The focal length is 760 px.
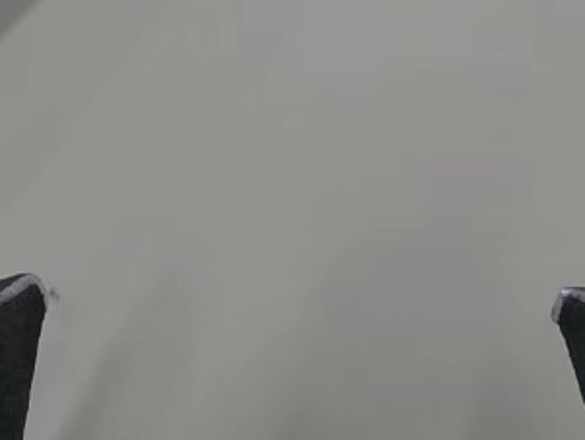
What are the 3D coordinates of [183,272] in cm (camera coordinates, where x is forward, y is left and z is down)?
(16.6, 2.4, 1.2)

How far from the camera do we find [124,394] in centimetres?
14.6

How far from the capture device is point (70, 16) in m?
0.244

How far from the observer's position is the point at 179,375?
0.148 meters

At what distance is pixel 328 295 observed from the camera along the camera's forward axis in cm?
15.9

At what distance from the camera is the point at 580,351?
0.321 ft

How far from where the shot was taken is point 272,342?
0.499 ft

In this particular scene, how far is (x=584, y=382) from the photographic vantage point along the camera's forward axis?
0.097 meters

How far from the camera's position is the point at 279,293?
0.160m

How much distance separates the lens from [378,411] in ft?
0.458
